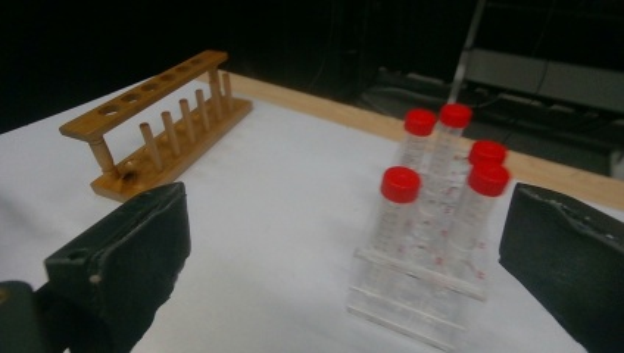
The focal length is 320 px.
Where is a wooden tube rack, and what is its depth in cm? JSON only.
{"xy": [155, 165], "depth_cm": 35.1}
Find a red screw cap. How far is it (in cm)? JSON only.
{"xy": [455, 113], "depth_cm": 23.2}
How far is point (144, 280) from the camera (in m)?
0.067
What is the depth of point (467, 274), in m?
0.192
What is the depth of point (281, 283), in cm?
26.7
